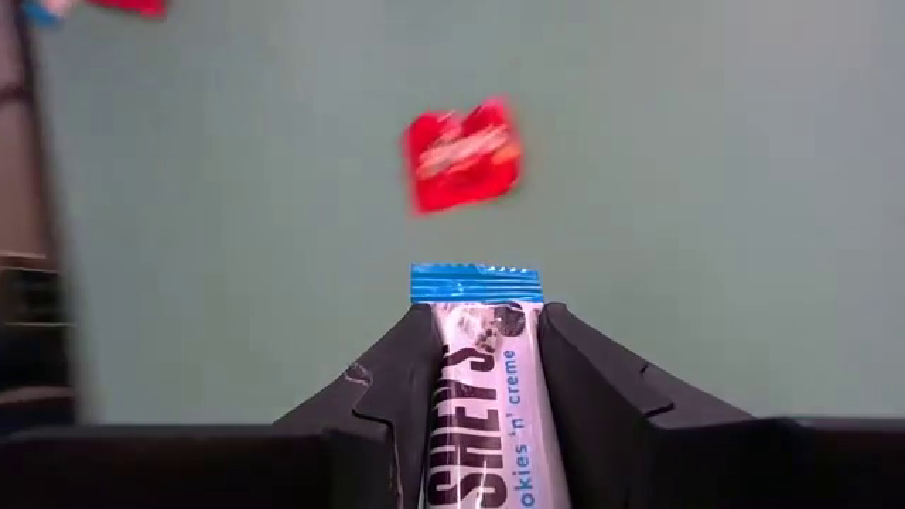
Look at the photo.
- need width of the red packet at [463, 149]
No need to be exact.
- 8 cm
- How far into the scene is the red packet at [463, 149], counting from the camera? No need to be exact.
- 34 cm or so.
